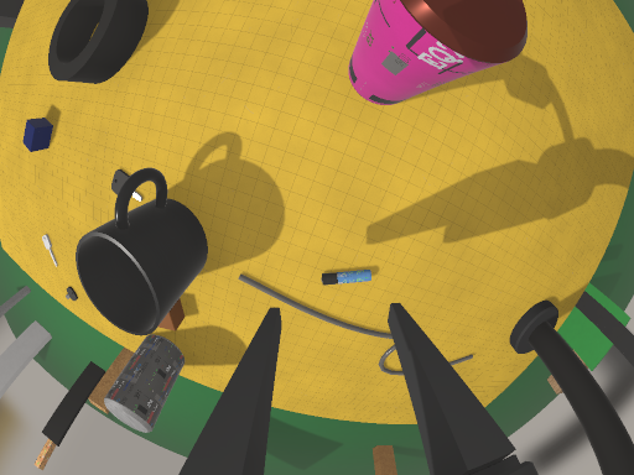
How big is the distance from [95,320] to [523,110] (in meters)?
0.62

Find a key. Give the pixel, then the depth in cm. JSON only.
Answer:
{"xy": [119, 179], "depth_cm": 19.0}

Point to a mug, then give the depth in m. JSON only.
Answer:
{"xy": [152, 246], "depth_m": 0.144}

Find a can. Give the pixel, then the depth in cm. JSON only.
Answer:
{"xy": [432, 45], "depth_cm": 5.4}

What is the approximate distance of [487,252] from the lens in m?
0.22

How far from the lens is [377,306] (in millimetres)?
240

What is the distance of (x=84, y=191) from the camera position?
0.644ft

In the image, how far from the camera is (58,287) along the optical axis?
0.838 ft

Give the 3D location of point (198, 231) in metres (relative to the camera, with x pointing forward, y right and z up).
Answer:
(0.203, -0.104, 0.005)

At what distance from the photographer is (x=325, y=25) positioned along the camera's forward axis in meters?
0.15

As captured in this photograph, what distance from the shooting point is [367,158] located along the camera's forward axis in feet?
0.61

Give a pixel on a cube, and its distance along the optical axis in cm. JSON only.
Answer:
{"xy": [173, 317], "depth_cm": 22.7}

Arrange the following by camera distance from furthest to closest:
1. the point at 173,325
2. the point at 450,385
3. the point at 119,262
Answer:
the point at 173,325 → the point at 119,262 → the point at 450,385

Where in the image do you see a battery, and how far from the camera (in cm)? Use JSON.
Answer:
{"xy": [346, 277], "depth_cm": 21.7}

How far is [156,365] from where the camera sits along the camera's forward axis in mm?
228

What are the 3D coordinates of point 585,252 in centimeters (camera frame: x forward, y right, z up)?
(21.6, 39.8, -2.3)

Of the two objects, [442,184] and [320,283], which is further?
[320,283]

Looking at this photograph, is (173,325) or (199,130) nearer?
(199,130)

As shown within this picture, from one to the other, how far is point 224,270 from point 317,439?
94.41 inches

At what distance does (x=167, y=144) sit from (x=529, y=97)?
1.133ft

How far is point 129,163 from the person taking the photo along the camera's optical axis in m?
0.19

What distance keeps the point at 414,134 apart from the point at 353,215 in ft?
0.28
